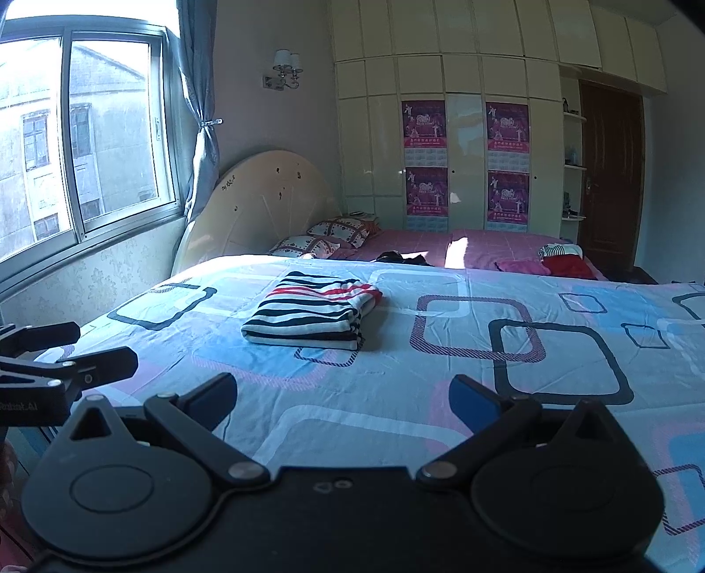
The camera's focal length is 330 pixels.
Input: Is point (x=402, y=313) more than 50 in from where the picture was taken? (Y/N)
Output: N
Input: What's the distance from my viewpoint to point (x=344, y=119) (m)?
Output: 2.796 m
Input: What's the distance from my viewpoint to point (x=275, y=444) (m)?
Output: 0.389 m
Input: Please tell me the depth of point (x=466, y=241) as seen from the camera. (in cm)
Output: 208.1 cm
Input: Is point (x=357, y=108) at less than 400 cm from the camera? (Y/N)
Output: Y
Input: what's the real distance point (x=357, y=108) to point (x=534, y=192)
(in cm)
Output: 182.3 cm
